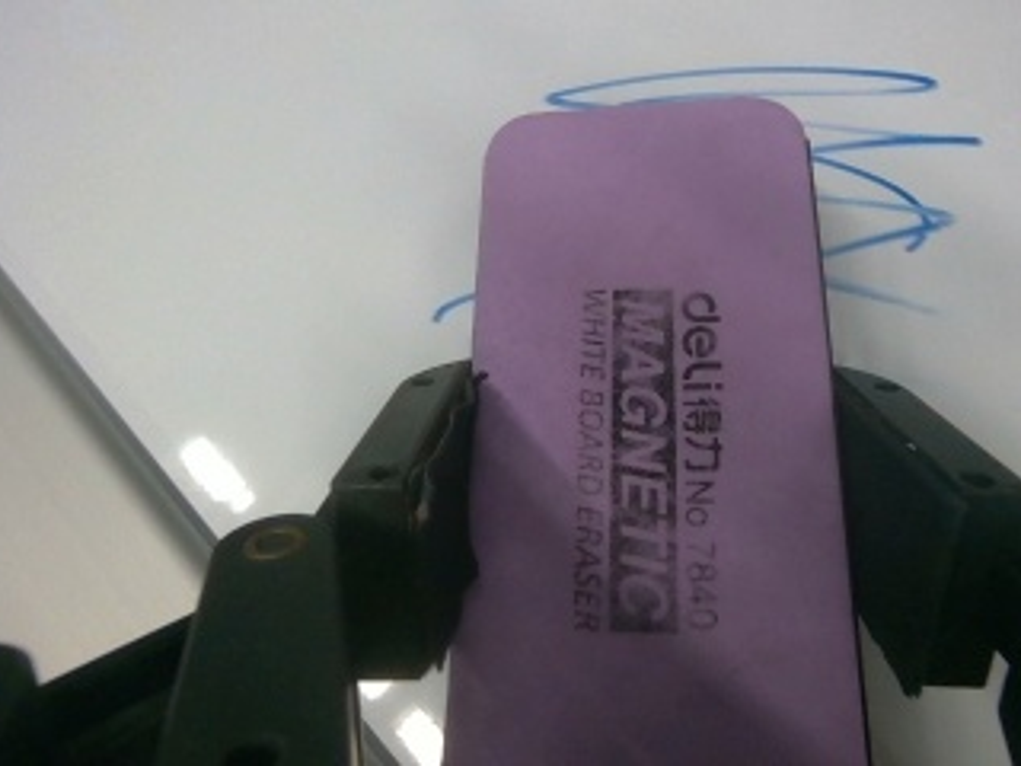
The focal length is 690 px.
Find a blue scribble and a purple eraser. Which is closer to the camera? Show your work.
Blue scribble: at (907, 221), depth ≈ 12.8 cm
Purple eraser: at (655, 639), depth ≈ 7.8 cm
Comparison: 7.8 < 12.8
Answer: purple eraser
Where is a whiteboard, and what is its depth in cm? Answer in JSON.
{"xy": [202, 157], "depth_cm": 15.3}
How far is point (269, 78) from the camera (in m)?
0.16
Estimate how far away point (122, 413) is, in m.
0.14
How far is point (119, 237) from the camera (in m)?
0.15
